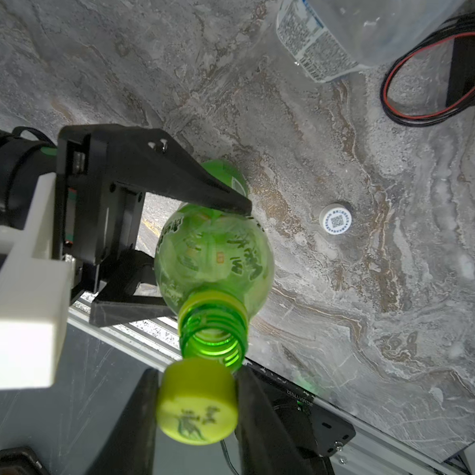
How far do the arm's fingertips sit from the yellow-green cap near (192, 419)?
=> 0.014 m
